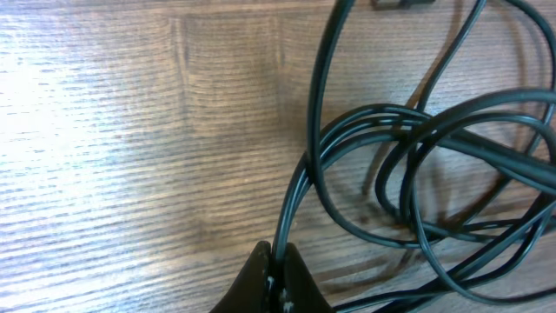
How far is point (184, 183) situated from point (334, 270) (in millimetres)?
76

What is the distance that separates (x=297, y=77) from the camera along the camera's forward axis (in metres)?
0.113

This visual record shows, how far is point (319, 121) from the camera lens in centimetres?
10.8

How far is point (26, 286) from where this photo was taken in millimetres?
97

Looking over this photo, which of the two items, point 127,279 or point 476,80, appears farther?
point 476,80

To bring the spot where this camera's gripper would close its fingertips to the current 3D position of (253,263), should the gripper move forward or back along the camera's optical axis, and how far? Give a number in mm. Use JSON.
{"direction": "back", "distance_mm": 20}

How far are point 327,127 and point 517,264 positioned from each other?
0.425 feet

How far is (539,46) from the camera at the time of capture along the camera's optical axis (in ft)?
0.467

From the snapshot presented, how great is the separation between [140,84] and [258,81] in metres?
0.043

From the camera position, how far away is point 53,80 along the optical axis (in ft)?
0.305

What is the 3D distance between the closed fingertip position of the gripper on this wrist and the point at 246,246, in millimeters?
23

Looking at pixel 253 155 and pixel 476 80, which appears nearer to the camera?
pixel 253 155

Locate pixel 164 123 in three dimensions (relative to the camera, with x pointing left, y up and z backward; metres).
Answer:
(0.041, 0.013, -0.103)

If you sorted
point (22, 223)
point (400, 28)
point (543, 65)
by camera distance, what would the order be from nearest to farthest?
point (22, 223) < point (400, 28) < point (543, 65)

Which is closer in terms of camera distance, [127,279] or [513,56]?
[127,279]

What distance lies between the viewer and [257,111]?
11.1 cm

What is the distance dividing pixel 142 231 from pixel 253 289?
0.062m

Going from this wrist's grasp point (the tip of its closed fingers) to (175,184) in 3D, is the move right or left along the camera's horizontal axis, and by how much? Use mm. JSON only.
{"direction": "left", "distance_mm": 37}

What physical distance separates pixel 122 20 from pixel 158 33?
1.2 centimetres

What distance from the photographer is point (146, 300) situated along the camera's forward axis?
10.7cm

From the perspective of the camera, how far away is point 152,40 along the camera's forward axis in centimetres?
9.9

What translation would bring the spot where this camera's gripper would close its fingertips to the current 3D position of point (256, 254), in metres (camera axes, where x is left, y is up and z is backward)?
(0.005, 0.006, 0.014)

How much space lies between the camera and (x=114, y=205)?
101 mm

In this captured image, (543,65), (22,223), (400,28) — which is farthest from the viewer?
(543,65)

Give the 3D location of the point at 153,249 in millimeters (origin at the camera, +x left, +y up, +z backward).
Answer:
(47, -35, -106)

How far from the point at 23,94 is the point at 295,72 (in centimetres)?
9.4

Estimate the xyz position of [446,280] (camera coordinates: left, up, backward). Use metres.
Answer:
(-0.079, -0.058, -0.131)
